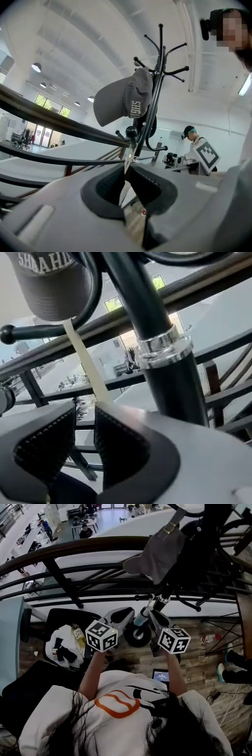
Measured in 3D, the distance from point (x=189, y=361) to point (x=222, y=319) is 205 cm.
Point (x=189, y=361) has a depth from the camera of 13 cm.
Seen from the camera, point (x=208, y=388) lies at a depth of 208 cm.
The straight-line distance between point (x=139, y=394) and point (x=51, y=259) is 233 cm.
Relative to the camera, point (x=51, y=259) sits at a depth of 11 cm.
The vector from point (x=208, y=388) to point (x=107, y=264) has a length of 231 cm.
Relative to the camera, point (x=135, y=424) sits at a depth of 8 cm.
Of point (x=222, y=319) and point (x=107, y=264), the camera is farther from point (x=222, y=319).
